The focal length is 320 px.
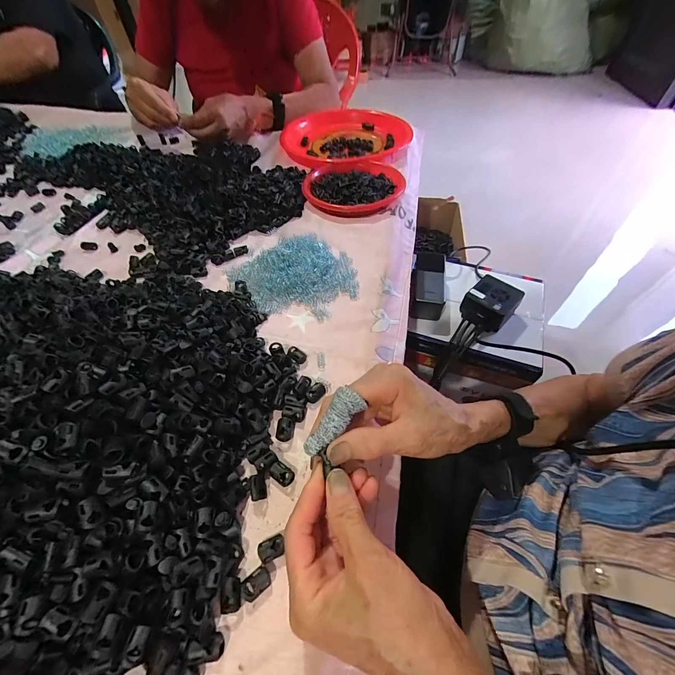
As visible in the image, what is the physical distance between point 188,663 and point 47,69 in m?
1.384

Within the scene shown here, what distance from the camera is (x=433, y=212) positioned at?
1194mm

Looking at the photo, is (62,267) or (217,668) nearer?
(217,668)

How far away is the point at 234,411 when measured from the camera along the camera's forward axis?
28.3cm

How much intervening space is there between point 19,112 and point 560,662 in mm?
1400

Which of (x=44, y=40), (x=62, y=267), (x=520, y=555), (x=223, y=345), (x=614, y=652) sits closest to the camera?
(x=614, y=652)

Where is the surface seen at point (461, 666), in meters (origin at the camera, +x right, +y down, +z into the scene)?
(0.063, 0.167, 0.162)

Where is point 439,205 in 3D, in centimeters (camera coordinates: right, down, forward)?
(37.8, -48.7, 118.0)

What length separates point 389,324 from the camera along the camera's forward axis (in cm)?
37.6

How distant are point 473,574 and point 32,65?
1.468m

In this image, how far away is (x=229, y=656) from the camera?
0.673ft

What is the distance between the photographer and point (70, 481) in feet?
0.684

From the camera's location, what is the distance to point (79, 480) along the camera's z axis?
0.209m

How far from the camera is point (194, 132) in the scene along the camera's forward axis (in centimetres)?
62.4

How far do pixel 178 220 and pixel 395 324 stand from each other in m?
0.352

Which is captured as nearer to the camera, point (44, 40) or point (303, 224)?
point (303, 224)

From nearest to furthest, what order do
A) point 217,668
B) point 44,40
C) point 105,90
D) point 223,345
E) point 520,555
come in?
point 217,668
point 520,555
point 223,345
point 44,40
point 105,90

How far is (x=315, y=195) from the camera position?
1.683 ft

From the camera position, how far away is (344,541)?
190 mm

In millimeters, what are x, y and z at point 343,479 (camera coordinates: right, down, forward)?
(4, 94, 211)

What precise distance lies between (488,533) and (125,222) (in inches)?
24.35

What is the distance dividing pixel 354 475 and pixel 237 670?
0.136 meters

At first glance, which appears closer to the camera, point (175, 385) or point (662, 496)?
point (662, 496)
